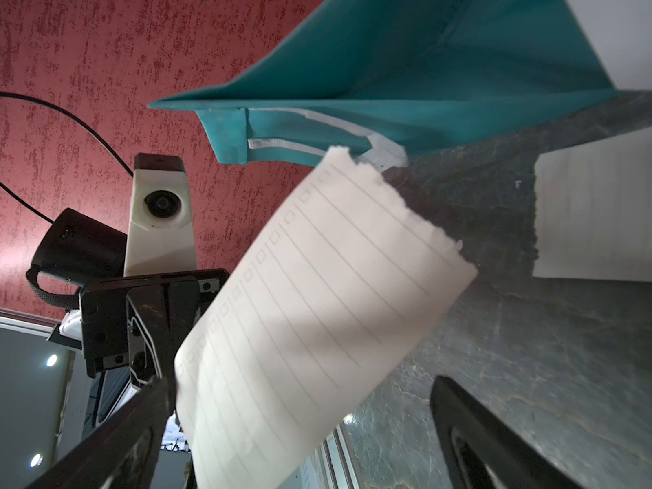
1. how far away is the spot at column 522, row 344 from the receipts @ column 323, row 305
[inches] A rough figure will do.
6 inches.
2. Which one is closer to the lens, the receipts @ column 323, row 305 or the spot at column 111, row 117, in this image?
The receipts @ column 323, row 305.
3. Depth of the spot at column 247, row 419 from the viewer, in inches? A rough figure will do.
4 inches.
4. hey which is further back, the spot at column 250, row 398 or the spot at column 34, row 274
The spot at column 34, row 274.
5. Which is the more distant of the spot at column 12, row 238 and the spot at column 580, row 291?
The spot at column 12, row 238.
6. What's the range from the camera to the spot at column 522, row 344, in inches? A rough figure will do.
7 inches.
